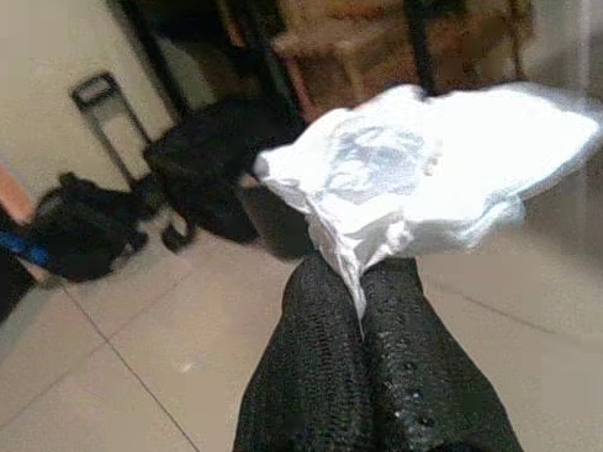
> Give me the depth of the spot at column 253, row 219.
41.6 inches.
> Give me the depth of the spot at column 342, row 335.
2.5 inches.
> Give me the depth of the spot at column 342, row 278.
2.9 inches.
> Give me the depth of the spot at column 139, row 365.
40.6 inches.
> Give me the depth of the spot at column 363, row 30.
35.9 inches.
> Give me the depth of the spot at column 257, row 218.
41.0 inches.
